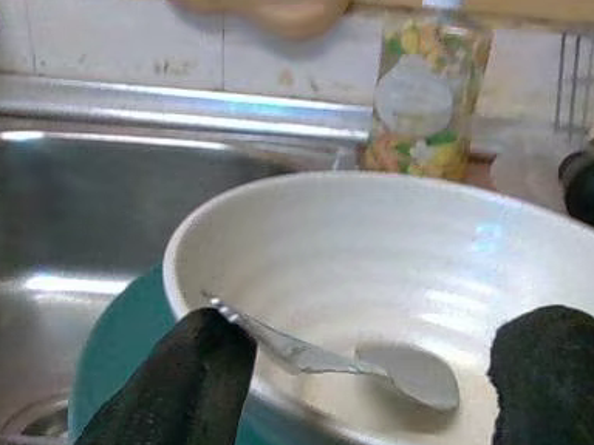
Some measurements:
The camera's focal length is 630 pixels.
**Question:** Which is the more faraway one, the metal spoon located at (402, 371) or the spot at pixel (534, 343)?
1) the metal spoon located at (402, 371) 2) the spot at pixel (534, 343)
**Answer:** 1) the metal spoon located at (402, 371)

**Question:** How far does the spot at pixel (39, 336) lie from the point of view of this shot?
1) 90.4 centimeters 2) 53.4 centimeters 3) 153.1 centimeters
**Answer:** 2) 53.4 centimeters

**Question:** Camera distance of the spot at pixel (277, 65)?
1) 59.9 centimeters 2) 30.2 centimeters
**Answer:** 1) 59.9 centimeters

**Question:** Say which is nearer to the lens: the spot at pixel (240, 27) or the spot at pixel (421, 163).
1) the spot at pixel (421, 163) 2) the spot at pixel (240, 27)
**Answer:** 1) the spot at pixel (421, 163)

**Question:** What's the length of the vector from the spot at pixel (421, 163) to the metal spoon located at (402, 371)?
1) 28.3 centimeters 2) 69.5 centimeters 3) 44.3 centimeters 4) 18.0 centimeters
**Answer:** 1) 28.3 centimeters

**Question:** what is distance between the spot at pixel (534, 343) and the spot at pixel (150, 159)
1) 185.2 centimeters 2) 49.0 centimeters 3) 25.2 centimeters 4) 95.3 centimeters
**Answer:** 2) 49.0 centimeters

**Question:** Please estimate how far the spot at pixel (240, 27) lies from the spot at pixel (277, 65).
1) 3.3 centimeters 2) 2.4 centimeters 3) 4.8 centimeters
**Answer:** 3) 4.8 centimeters

